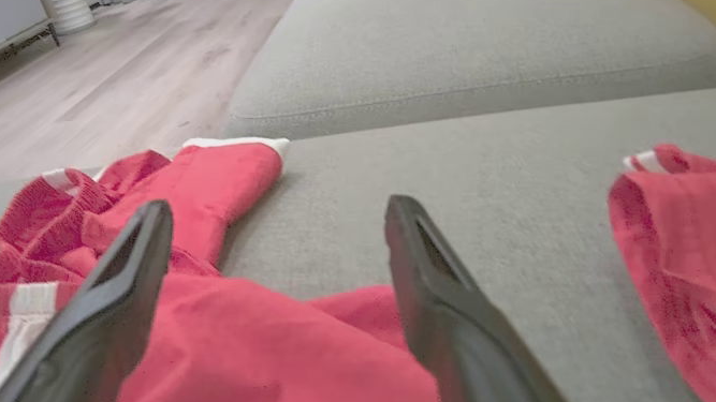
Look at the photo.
the spot at pixel column 8, row 193 depth estimate: 440 mm
closer to viewer the spot at pixel column 306, row 257 vs the spot at pixel column 335, row 332: the spot at pixel column 335, row 332
foreground pick, the spot at pixel column 120, row 122 vs the spot at pixel column 643, row 342: the spot at pixel column 643, row 342
the spot at pixel column 642, row 400 camera distance: 201 mm
